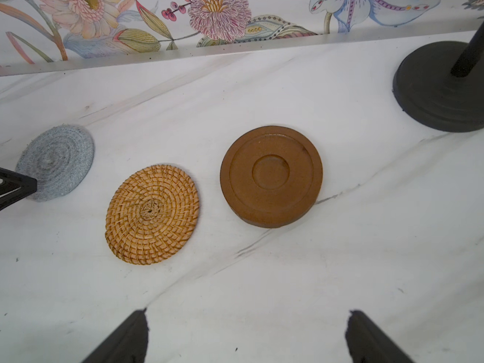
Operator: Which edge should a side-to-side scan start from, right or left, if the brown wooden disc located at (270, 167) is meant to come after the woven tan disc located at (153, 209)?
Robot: left
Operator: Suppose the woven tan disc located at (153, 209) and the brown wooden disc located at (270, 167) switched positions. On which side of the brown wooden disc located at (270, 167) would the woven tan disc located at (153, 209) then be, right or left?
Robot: right
